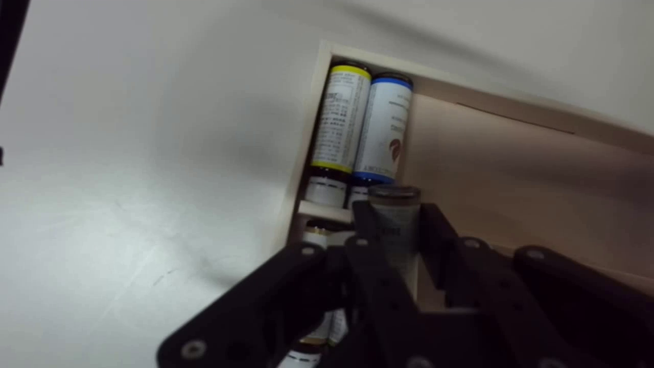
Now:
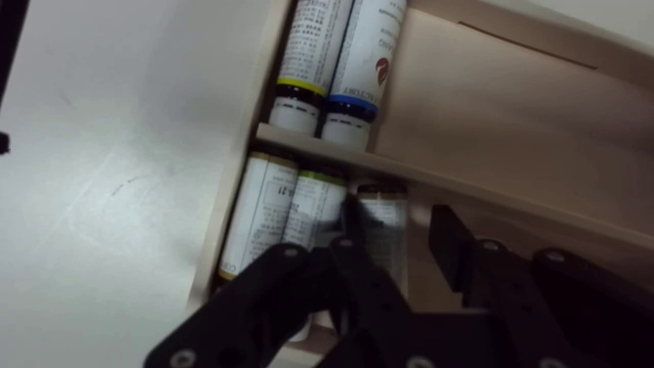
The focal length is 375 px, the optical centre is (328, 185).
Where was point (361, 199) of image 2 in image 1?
moved
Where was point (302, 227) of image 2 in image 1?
hidden
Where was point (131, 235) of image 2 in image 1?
[167, 321]
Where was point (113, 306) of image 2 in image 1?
out of view
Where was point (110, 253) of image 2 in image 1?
[149, 339]
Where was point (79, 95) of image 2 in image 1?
[127, 200]
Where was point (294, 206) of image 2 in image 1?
hidden
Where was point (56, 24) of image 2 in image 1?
[109, 142]
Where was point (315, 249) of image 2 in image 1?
on the gripper
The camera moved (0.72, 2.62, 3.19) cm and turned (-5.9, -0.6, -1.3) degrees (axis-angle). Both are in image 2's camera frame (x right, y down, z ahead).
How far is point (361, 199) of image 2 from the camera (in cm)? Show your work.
In image 1: it moved, so can't triangulate
Depth ≈ 16.3 cm
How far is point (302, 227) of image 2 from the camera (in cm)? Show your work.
In image 1: hidden, so can't triangulate
Depth ≈ 15.6 cm
